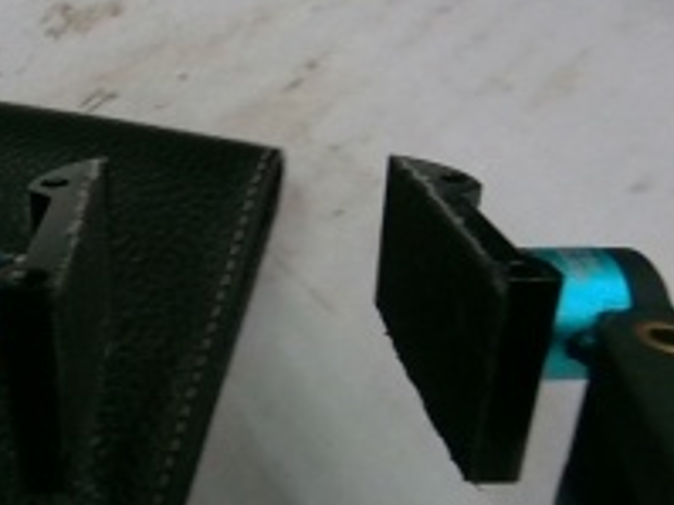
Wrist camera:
Query: Depth of the surface at column 225, row 150 from the viewer?
Result: 14.7 cm
Query: Depth of the surface at column 171, row 442 from the viewer?
Result: 11.7 cm
Query: Depth of the surface at column 397, row 415 from the viewer?
Result: 13.3 cm
Query: Depth of the surface at column 123, row 177 from the viewer?
Result: 14.3 cm
Query: Depth of the surface at column 458, row 391 from the viewer?
Result: 9.0 cm
Query: Depth of the surface at column 337, row 337 from the viewer?
Result: 14.1 cm
